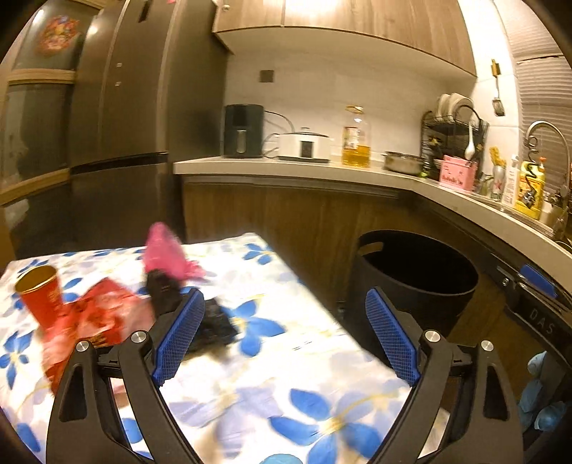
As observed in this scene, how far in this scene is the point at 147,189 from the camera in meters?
0.738

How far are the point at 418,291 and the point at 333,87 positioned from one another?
134.5cm

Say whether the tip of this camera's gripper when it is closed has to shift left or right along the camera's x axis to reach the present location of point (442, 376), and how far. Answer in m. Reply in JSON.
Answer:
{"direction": "right", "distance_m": 0.050}

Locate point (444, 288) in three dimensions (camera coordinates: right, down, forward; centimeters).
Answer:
(31.4, 10.7, 33.9)

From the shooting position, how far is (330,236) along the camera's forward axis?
0.890 metres

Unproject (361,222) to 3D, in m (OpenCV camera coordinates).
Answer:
(0.313, -0.045, 0.860)

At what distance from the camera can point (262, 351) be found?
0.220 metres

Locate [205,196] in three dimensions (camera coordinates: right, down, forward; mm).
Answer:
(-328, -153, 874)

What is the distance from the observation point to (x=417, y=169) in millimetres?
1037

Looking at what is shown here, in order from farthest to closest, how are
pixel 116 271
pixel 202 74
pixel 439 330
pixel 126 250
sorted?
pixel 202 74 > pixel 126 250 > pixel 116 271 > pixel 439 330

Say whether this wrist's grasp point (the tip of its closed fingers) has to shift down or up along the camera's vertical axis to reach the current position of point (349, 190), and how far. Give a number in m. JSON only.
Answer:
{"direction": "up", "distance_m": 0.203}

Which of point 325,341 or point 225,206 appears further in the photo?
point 225,206

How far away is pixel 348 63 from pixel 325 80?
213 mm

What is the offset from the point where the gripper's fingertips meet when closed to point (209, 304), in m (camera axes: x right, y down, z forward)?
(-0.082, 0.043, 0.093)

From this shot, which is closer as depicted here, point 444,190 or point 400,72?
point 444,190

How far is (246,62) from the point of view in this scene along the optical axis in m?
1.101

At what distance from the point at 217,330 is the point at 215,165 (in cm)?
73.2

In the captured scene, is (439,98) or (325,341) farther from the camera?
(439,98)

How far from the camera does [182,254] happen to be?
0.320 m

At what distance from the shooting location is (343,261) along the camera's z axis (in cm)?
93.0

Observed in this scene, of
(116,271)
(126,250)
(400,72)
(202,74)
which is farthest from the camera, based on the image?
(400,72)

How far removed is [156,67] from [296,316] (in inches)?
36.98

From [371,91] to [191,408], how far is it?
157.3cm

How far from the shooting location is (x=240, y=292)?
1.086 feet

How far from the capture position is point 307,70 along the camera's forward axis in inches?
43.39

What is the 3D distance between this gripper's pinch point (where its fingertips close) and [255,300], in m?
0.200

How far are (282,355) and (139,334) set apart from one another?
18.7 centimetres
